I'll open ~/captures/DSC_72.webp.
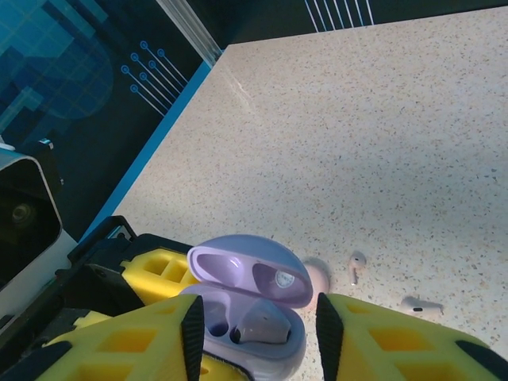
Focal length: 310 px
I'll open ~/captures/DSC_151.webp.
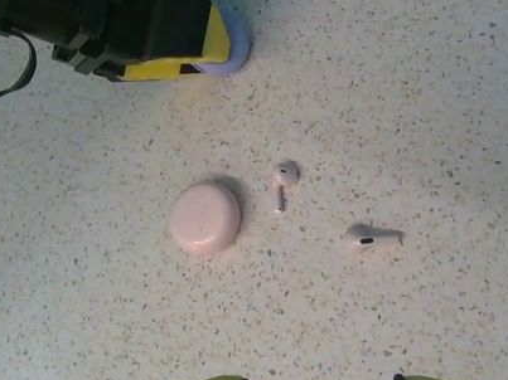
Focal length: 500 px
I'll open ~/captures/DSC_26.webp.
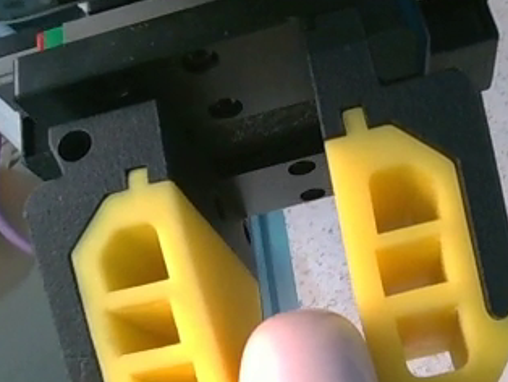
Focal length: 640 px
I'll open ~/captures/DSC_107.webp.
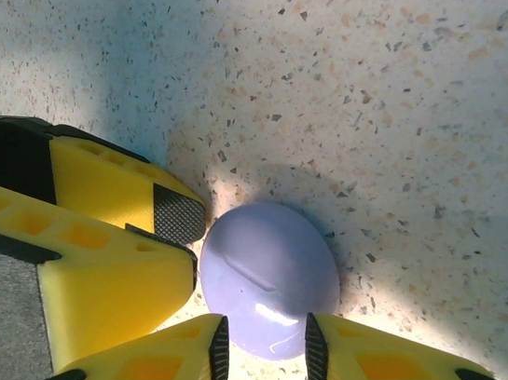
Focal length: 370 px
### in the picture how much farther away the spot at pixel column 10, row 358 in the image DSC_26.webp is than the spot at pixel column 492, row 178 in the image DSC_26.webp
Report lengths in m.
approximately 0.502 meters

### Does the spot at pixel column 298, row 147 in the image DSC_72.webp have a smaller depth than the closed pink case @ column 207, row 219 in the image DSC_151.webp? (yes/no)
no

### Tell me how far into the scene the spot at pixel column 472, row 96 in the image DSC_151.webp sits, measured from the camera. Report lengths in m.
approximately 0.299 meters

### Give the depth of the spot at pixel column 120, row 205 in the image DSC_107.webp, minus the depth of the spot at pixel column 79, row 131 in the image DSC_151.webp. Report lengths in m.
-0.286 meters

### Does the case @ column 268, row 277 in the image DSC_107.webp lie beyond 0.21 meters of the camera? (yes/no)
no

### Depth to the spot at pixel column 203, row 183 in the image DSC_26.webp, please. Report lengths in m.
approximately 0.125 meters

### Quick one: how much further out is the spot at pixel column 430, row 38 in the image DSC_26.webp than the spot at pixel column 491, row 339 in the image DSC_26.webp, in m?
approximately 0.031 meters

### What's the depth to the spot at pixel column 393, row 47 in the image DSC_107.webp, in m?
approximately 0.093 meters

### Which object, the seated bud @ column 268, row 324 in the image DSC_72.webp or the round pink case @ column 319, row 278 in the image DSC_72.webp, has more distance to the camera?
the round pink case

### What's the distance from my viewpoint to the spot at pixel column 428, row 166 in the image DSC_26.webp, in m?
approximately 0.097 meters

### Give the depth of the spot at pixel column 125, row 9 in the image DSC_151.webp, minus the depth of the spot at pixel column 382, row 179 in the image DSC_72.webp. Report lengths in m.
-0.086 meters

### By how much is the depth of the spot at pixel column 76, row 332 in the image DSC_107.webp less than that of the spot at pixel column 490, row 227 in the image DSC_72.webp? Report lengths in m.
0.213 meters

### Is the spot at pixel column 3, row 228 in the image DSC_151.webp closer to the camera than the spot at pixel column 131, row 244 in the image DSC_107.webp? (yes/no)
no

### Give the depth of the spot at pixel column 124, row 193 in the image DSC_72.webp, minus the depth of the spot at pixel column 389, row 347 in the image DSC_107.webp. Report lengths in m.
0.619 meters

